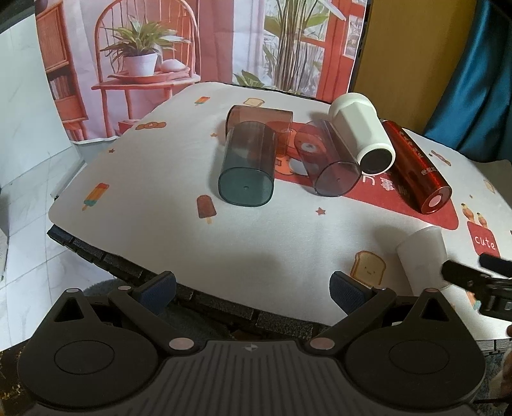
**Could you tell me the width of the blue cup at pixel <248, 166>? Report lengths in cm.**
roughly 5.9 cm

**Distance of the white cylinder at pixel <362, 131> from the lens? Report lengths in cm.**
31.8 cm.

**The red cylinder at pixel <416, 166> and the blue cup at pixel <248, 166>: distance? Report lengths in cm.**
They're about 27.1 cm apart.

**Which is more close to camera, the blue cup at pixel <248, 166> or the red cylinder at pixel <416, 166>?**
Pretty sure it's the blue cup.

